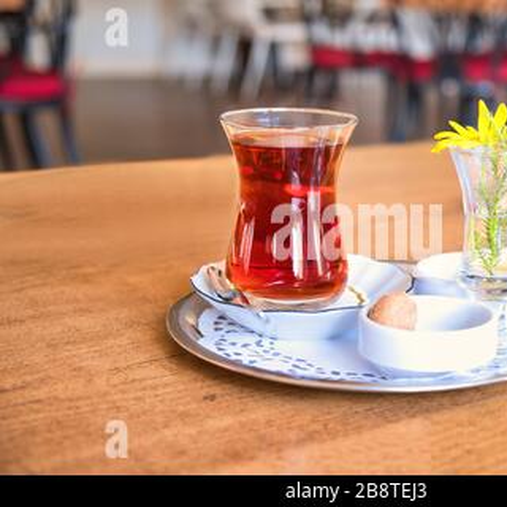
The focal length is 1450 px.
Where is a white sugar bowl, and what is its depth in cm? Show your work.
Pixel: (431, 338)
Edges: (358, 347), (496, 330)
Size in the image = √((496 − 358)² + (347 − 330)²) = 139 px
Physical size ≈ 6.2 cm
Depth = focal length × physical size ÷ size in the image = 1450 × 6.2 ÷ 139 = 64.7 cm
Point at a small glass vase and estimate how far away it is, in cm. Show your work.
Pixel: (495, 221)
Edges: (496, 148), (501, 346)
Size in the image = √((501 − 496)² + (346 − 148)²) = 198 px
Physical size ≈ 9.7 cm
Depth = focal length × physical size ÷ size in the image = 1450 × 9.7 ÷ 198 = 71.0 cm
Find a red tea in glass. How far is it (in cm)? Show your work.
Pixel: (287, 205)
Edges: (285, 110), (289, 308)
Size in the image = √((289 − 285)² + (308 − 110)²) = 198 px
Physical size ≈ 9.8 cm
Depth = focal length × physical size ÷ size in the image = 1450 × 9.8 ÷ 198 = 71.8 cm
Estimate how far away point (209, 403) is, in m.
0.64
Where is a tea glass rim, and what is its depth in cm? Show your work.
Pixel: (314, 111)
Edges: (219, 118), (358, 119)
Size in the image = √((358 − 219)² + (119 − 118)²) = 139 px
Physical size ≈ 6.9 cm
Depth = focal length × physical size ÷ size in the image = 1450 × 6.9 ÷ 139 = 72.0 cm
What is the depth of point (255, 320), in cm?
70.2
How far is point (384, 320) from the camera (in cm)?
66.0
